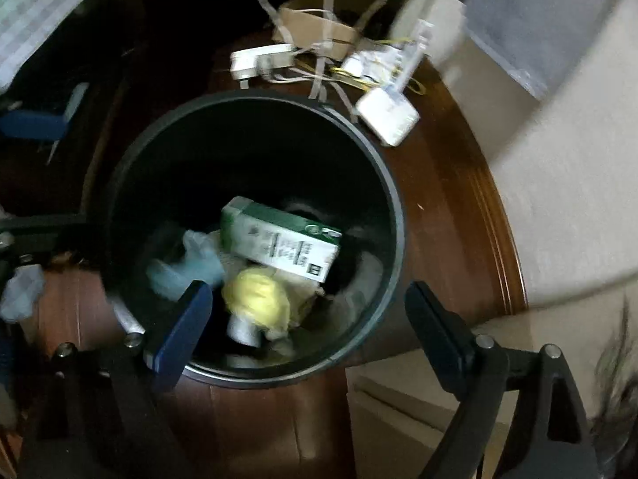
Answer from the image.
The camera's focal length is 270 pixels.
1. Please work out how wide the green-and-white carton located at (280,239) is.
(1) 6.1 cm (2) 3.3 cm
1
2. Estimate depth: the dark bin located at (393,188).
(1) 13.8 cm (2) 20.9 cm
2
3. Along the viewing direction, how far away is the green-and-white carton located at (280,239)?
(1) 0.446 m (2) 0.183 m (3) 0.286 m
3
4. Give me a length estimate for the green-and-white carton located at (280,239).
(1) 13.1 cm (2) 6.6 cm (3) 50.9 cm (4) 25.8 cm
1
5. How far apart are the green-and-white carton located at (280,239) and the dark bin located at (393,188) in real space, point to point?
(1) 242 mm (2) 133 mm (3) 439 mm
2
